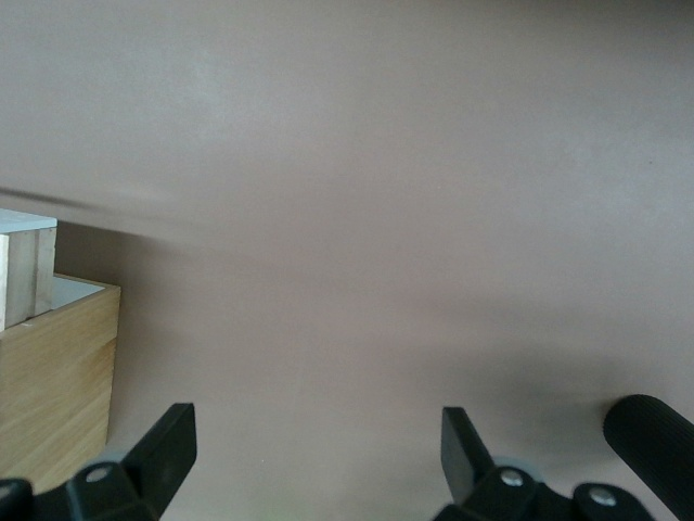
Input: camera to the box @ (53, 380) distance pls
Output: About 0.473 m.
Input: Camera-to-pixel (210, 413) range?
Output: About 0.612 m.
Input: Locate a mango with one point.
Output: Mango not found.
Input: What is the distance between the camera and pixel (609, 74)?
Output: About 0.505 m.
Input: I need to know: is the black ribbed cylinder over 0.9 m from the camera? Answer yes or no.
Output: No.
